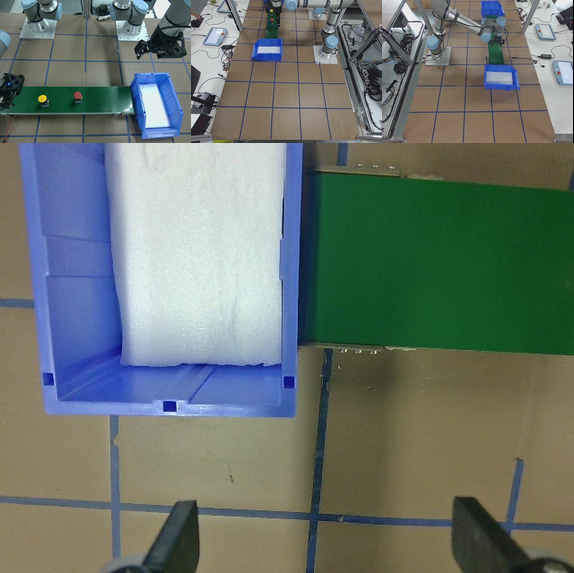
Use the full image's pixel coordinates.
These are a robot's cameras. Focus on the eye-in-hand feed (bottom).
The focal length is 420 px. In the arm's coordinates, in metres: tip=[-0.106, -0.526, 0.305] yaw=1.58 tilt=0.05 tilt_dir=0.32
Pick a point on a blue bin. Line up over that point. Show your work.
Blue bin: at (54, 323)
Going straight down, the gripper lands at: (298, 366)
Gap right in the image ≈ -0.194 m
Gap up in the image ≈ 0.062 m
Image right, in the arm's axes = (cos(yaw), sin(yaw)) = (cos(1.58), sin(1.58)) = (-0.009, 1.000)
Image up, in the arm's axes = (-sin(yaw), cos(yaw)) = (-1.000, -0.009)
Move = gap right × image right + gap up × image up = -0.194 × (-0.009, 1.000) + 0.062 × (-1.000, -0.009) = (-0.060, -0.195) m
Target = tip + move = (-0.106, -0.526) + (-0.060, -0.195) = (-0.166, -0.721) m
Distance to move = √((-0.060)² + (-0.195)²) = 0.204 m
Lined up to begin with (within 0.02 m)? 0.204 ≥ 0.02, so no
